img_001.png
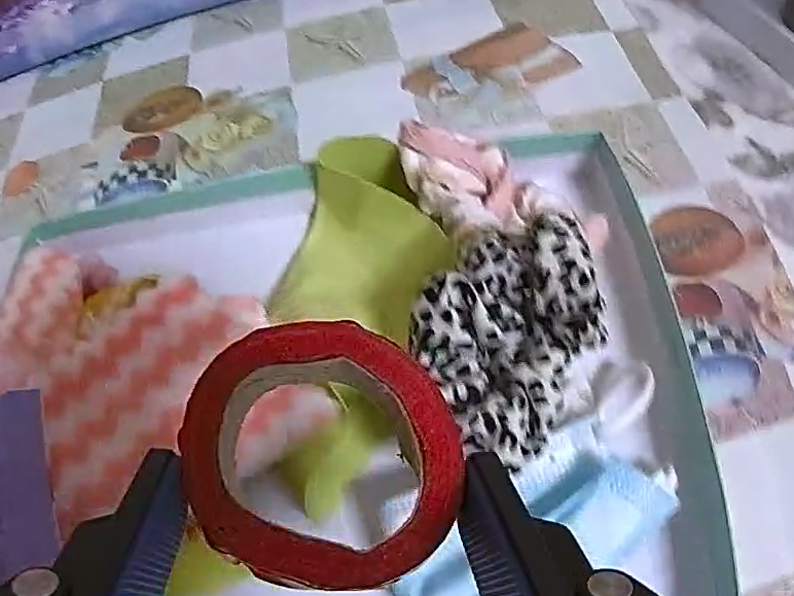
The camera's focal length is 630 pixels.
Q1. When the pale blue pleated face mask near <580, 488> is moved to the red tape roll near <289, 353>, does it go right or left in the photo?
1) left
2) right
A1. 1)

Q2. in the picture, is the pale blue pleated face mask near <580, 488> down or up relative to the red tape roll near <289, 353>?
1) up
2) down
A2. 2)

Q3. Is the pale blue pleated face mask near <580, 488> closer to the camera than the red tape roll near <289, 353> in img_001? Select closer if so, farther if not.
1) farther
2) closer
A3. 1)

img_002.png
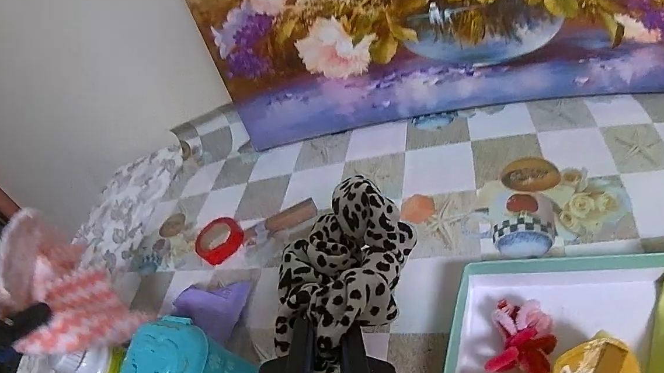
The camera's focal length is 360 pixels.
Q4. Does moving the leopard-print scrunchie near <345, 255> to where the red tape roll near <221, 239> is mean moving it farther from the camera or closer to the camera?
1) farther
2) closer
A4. 1)

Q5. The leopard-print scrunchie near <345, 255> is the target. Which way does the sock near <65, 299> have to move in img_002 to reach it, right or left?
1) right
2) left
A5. 1)

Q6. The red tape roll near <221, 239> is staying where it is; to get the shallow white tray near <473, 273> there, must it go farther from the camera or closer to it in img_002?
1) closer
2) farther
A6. 2)

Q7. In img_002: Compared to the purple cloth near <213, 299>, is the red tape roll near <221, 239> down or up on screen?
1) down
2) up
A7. 2)

